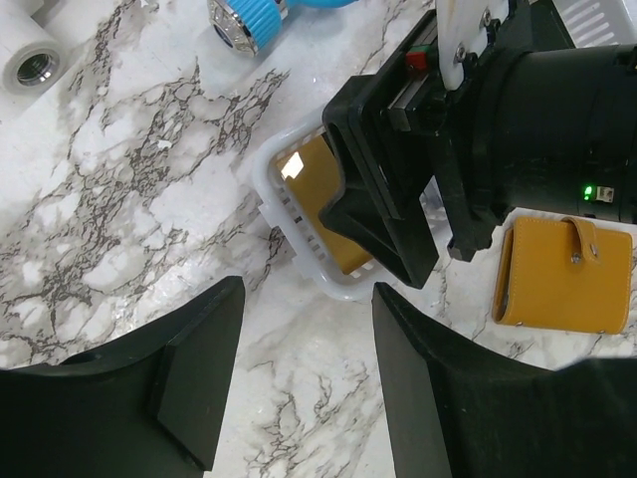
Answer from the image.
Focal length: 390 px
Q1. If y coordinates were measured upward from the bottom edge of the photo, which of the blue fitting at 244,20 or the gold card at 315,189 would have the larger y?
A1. the blue fitting

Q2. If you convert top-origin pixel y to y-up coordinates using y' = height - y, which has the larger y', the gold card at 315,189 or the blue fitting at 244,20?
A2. the blue fitting

